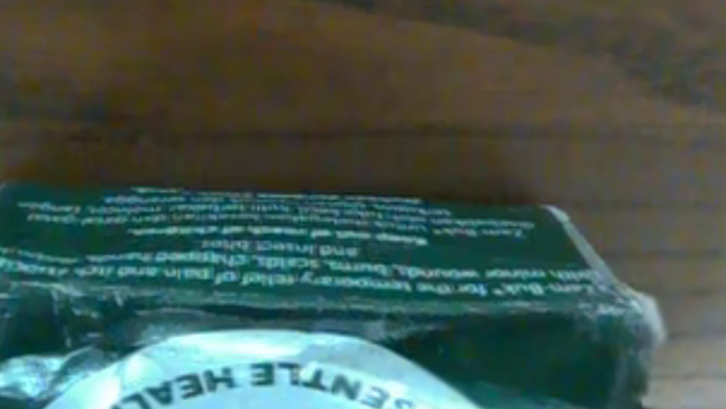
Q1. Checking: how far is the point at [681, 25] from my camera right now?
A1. It's about 8.7 cm away.

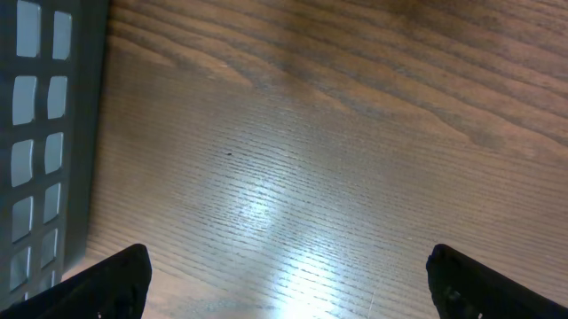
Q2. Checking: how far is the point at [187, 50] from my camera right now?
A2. It's about 21.1 cm away.

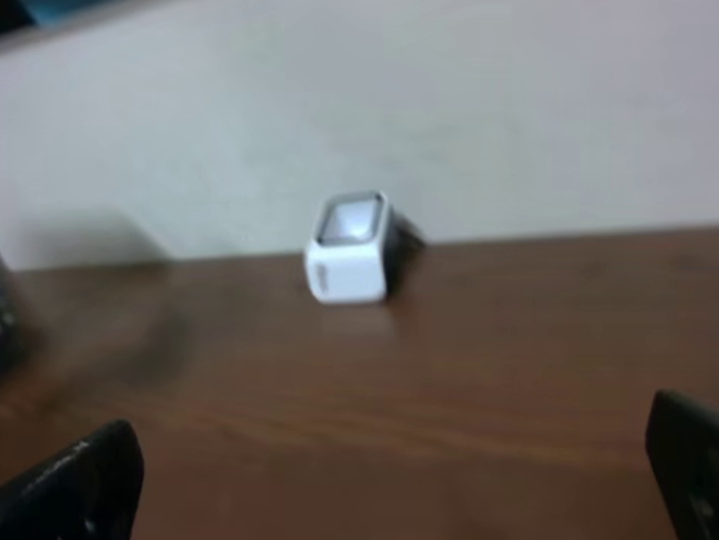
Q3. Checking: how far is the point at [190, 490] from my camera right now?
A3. It's about 36.2 cm away.

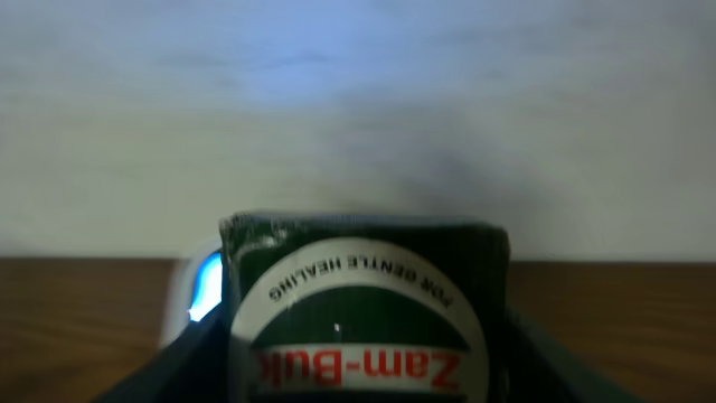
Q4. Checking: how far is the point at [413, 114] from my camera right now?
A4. It's about 14.9 cm away.

